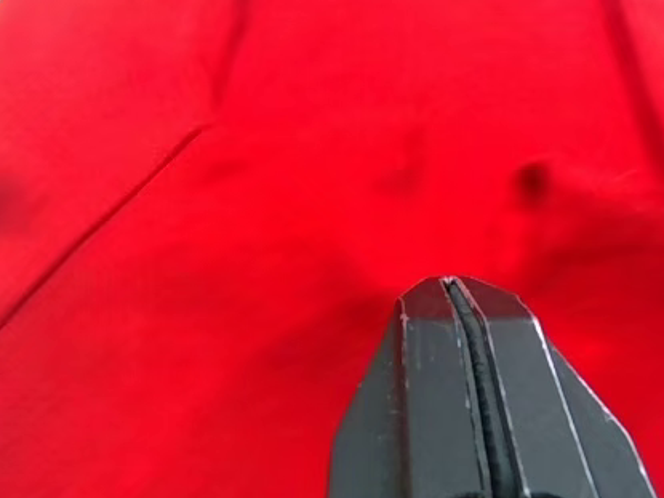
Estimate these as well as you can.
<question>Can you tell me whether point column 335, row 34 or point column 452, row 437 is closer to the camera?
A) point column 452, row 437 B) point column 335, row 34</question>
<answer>A) point column 452, row 437</answer>
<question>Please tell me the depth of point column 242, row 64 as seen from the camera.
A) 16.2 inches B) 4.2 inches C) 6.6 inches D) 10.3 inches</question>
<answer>C) 6.6 inches</answer>
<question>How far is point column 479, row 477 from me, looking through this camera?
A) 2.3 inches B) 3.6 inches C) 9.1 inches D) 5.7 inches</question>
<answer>A) 2.3 inches</answer>
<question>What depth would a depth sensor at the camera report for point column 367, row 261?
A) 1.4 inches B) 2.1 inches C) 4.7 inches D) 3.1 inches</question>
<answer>C) 4.7 inches</answer>
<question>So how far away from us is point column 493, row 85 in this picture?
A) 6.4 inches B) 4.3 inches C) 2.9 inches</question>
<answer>A) 6.4 inches</answer>
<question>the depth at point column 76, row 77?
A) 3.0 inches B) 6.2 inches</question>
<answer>B) 6.2 inches</answer>
